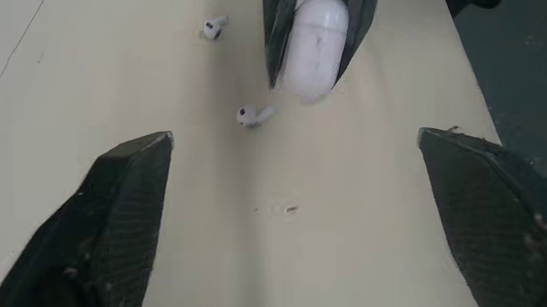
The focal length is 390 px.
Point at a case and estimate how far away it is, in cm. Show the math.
Pixel: (315, 46)
Edge pixels: (289, 41), (342, 54)
Size in the image = √((342 − 289)² + (54 − 41)²) = 55 px
True size ≈ 2.1 cm
Depth = focal length × true size / size in the image = 390 × 2.1 / 55 = 14.9 cm
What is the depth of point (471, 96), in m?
0.300
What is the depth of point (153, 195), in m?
0.080
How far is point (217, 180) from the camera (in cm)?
23.6
